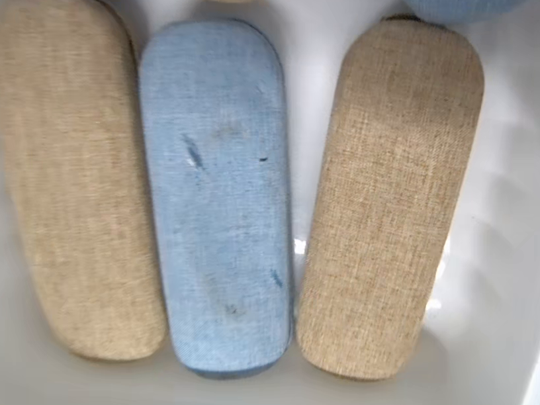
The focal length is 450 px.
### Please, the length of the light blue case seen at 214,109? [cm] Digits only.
15.3

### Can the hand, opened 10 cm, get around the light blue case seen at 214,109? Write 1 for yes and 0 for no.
1

